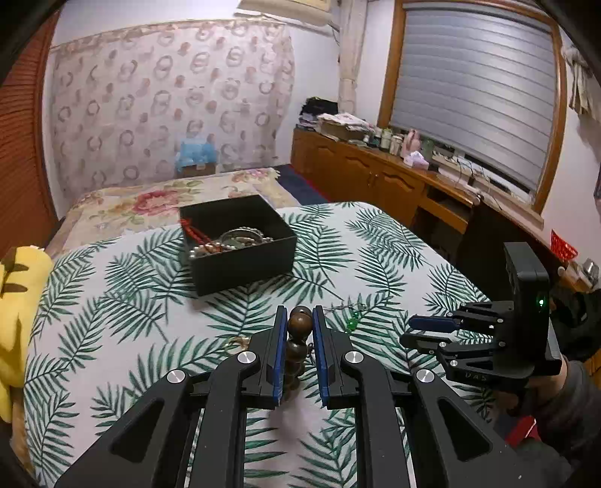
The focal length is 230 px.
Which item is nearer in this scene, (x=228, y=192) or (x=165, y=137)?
(x=228, y=192)

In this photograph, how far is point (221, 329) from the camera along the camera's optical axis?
0.218 meters

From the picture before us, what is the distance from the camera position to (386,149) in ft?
5.396

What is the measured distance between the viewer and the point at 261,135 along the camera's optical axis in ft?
6.461

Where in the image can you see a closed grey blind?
(473, 86)

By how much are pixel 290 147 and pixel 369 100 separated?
37.79 inches

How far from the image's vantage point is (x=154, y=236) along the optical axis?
0.317 metres

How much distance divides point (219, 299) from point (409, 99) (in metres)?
2.063

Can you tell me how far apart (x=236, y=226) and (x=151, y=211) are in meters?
0.842

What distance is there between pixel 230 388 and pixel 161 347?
176 mm

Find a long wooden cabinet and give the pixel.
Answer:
(376, 180)

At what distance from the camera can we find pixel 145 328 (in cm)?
19.7

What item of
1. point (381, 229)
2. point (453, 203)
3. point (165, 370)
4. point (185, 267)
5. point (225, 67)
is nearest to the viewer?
point (165, 370)

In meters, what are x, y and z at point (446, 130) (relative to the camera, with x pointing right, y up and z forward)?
(1.099, 0.941, 1.294)

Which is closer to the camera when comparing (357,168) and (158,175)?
(357,168)

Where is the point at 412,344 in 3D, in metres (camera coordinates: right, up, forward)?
(0.115, -0.090, 0.204)

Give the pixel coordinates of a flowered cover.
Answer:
[158, 203]

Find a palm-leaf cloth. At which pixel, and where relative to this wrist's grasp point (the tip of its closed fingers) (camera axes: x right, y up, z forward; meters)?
(113,300), offset (-0.229, -0.020, 0.080)

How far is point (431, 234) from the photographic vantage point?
151.7cm

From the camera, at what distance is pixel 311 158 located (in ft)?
6.620

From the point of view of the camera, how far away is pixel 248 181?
1305 millimetres
